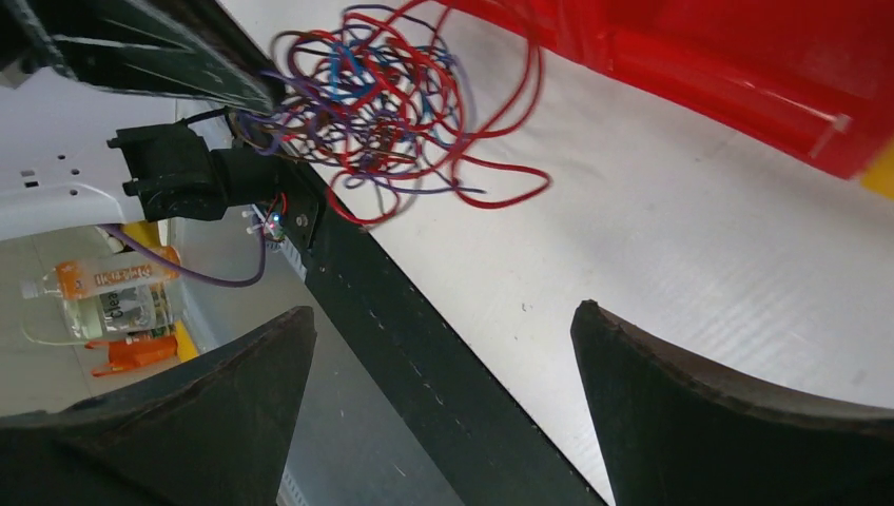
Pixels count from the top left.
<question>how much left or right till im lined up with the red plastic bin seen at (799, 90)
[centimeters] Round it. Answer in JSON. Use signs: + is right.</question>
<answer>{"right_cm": 13}</answer>
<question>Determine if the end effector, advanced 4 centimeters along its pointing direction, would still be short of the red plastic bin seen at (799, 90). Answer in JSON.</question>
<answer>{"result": true}</answer>
